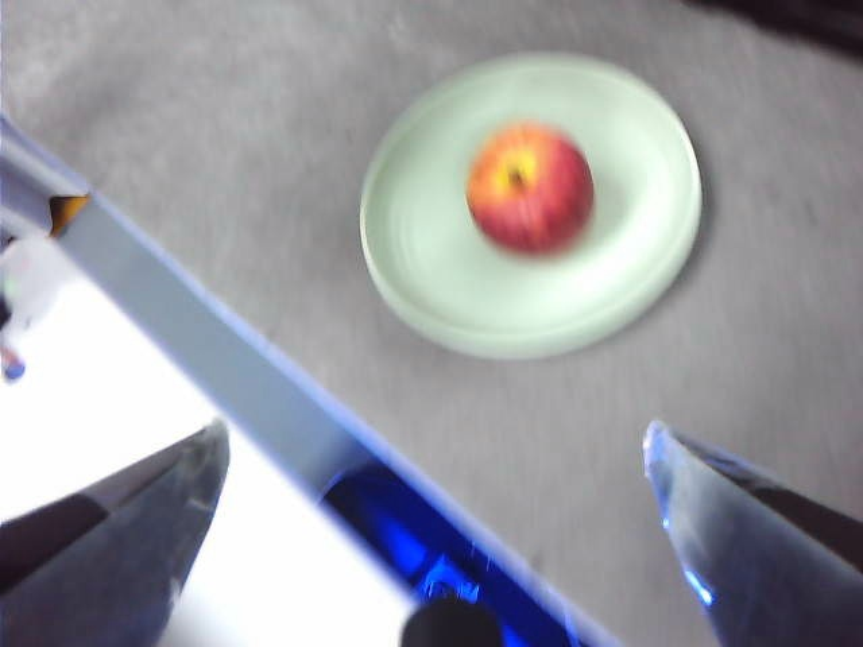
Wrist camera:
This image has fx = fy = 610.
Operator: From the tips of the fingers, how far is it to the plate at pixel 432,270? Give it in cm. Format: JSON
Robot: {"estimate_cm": 26.0}
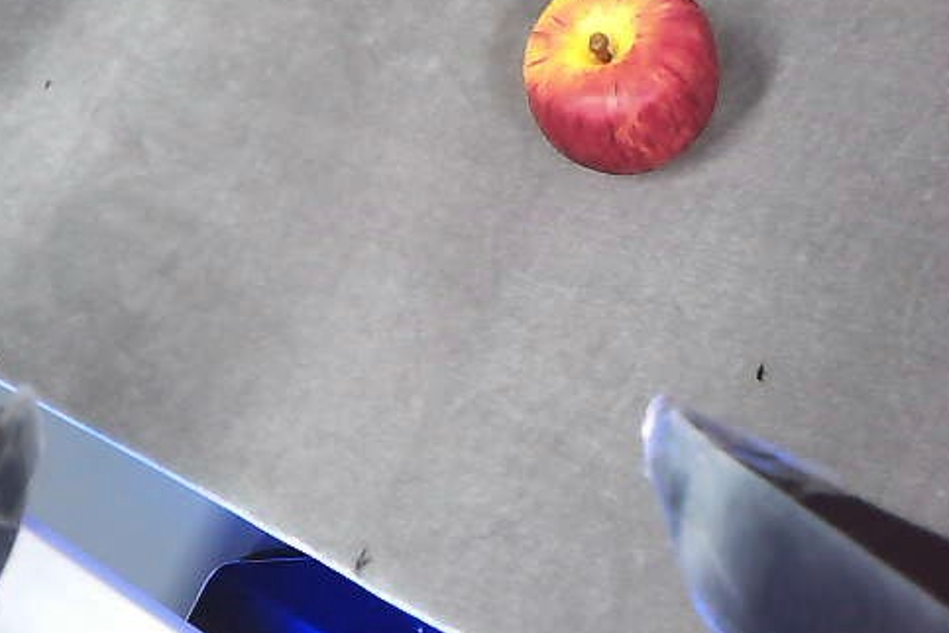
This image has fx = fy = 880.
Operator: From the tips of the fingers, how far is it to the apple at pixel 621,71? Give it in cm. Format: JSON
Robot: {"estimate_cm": 22.1}
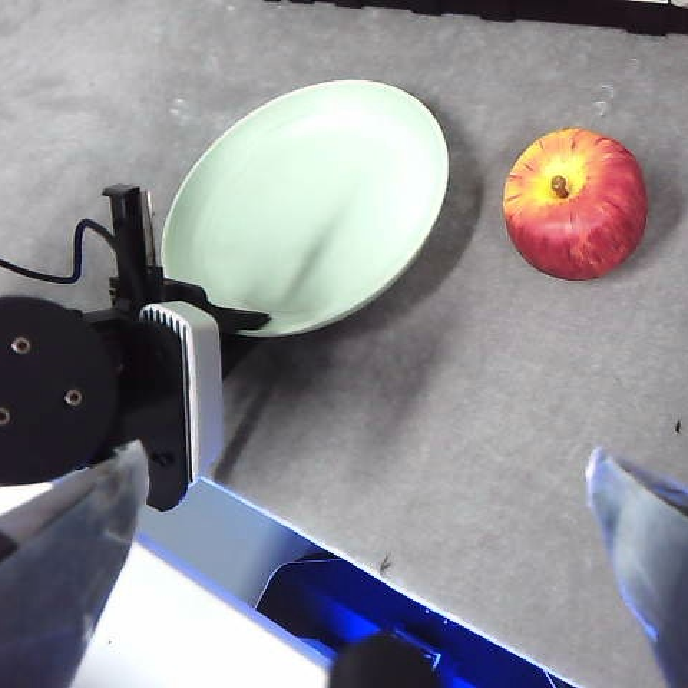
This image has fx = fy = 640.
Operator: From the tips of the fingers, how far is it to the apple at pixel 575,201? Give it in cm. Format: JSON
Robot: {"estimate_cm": 22.0}
